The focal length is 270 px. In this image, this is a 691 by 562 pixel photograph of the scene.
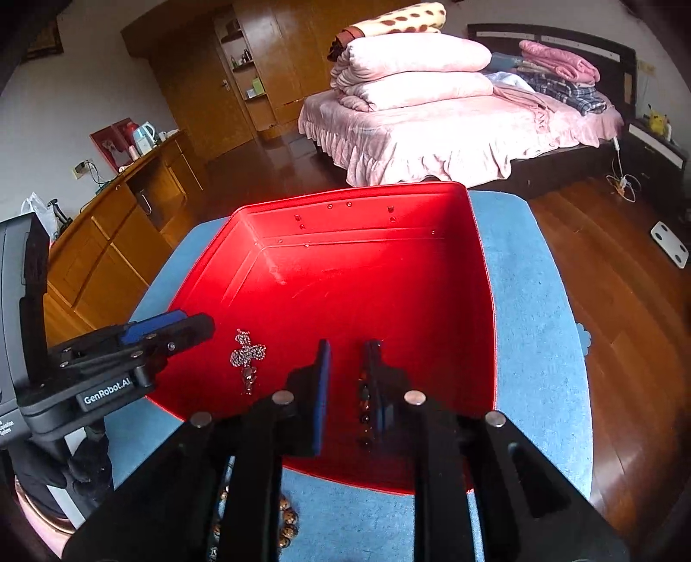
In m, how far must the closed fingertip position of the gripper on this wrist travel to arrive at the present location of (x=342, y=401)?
0.070

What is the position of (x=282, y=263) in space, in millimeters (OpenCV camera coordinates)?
(-74, -24, 301)

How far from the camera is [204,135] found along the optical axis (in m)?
2.939

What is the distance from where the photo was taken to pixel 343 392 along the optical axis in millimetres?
184

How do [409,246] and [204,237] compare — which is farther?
[204,237]

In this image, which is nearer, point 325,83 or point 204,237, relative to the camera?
point 204,237

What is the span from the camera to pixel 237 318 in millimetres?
261

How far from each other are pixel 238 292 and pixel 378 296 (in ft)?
0.526

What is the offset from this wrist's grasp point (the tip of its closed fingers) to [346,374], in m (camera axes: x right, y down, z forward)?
(-0.001, 0.032, 0.065)

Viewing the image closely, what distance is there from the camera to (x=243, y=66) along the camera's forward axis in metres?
2.233

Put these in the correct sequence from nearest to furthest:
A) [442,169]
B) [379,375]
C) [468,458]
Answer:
[468,458], [379,375], [442,169]

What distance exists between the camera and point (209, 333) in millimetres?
160

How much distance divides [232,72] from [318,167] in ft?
7.110

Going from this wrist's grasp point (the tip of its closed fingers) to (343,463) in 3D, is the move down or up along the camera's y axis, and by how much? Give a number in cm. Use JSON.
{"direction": "down", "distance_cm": 8.2}

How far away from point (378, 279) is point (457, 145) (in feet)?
2.464

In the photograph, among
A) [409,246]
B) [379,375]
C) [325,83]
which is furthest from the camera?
[325,83]

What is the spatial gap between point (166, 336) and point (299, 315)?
0.133 meters

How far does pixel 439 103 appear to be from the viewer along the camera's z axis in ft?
2.680

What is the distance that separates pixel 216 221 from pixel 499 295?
456 millimetres

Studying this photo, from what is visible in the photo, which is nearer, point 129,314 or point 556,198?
point 129,314

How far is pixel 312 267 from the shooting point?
0.928 feet

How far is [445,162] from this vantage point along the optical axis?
0.765 m

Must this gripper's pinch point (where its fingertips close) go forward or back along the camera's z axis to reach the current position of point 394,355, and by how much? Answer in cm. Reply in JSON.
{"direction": "forward", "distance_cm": 6.5}

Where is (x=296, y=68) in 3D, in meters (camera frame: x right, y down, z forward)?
(-0.580, -2.514, 2.300)

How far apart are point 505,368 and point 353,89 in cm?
115.6

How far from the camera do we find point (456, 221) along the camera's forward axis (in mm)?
227

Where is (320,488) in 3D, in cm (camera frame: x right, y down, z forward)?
(-1.8, 13.8, 14.0)
